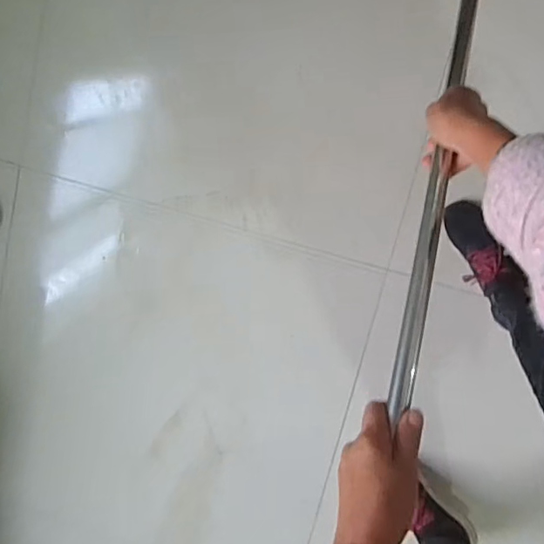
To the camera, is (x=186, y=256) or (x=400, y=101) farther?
(x=186, y=256)

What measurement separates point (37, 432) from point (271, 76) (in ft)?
2.91

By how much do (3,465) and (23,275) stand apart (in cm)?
38.9

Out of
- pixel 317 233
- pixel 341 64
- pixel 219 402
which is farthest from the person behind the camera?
pixel 219 402

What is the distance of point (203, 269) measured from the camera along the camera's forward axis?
1.10 m

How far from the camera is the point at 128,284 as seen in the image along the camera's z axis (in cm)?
112.3

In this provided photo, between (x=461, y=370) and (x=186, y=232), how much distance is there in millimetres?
622

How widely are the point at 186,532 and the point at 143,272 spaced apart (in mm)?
550

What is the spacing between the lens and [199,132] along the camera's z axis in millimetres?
1003

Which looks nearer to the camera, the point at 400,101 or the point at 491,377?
the point at 400,101

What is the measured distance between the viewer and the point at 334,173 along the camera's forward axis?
1.01 metres

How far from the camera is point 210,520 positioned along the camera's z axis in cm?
125.7

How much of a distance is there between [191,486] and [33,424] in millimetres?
353

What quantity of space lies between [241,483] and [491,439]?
0.50 metres

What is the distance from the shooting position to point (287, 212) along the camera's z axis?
104.5cm

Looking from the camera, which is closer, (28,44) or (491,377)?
(28,44)

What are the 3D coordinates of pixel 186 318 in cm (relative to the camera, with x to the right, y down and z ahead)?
(-16.9, 7.4, 113.2)

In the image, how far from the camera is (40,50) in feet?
3.20

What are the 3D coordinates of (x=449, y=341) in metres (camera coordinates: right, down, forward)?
(0.368, 0.124, 1.138)

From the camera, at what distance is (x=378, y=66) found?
91.9 cm

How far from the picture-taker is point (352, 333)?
1.09 m

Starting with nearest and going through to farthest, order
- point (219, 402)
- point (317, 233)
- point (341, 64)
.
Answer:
point (341, 64) → point (317, 233) → point (219, 402)

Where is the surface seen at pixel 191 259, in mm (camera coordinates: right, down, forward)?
(-158, -41, 1092)
